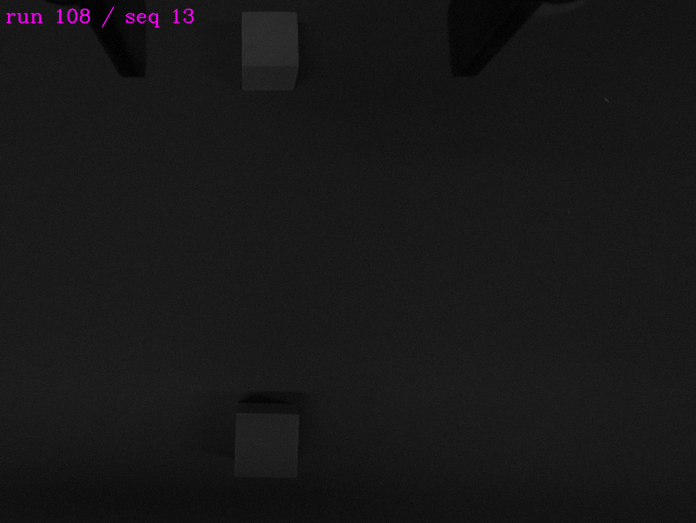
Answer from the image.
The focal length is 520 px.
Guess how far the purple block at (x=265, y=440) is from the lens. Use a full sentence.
The z-distance from the camera to the purple block at (x=265, y=440) is 50.0 centimetres.

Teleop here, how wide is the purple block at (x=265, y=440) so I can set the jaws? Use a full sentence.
Width-wise, the purple block at (x=265, y=440) comes in at 6.2 centimetres.

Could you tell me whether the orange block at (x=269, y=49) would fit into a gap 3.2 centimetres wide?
No.

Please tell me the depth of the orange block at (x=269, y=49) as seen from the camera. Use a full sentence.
The orange block at (x=269, y=49) has a depth from the camera of 55.2 centimetres.

